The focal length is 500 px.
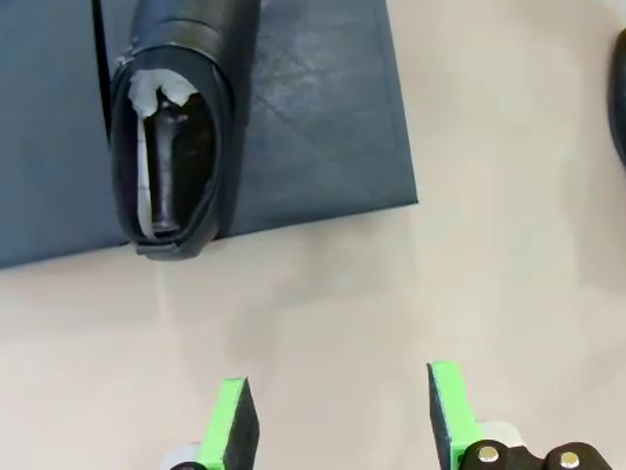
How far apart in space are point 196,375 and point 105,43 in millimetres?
286

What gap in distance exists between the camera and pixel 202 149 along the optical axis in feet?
1.077

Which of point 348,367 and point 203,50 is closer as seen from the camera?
point 203,50

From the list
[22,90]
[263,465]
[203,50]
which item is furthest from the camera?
[263,465]

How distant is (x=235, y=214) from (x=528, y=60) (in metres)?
0.318

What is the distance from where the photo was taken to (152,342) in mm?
426

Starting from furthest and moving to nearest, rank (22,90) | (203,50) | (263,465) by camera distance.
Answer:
1. (263,465)
2. (22,90)
3. (203,50)

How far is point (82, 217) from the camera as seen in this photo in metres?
0.367

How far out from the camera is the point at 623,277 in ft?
1.399

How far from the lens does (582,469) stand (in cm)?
8.5

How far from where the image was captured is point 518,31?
445 mm

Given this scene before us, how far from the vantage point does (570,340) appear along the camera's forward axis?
0.423 meters

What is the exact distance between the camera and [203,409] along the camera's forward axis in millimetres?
422

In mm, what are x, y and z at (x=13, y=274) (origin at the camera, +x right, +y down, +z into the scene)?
(-294, 36, 431)

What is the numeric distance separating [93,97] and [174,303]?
18.8cm

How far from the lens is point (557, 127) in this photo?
0.437 metres

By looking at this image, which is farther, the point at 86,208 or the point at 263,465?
the point at 263,465

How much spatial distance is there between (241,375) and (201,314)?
6.3 centimetres

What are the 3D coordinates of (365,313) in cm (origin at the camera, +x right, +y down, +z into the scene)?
(4.5, 6.7, 42.7)

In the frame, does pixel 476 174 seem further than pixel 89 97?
Yes

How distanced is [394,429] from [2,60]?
463 millimetres

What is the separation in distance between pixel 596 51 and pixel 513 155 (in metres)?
0.162

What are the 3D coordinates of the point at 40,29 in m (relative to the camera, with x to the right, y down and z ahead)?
(-0.219, -0.166, 0.340)
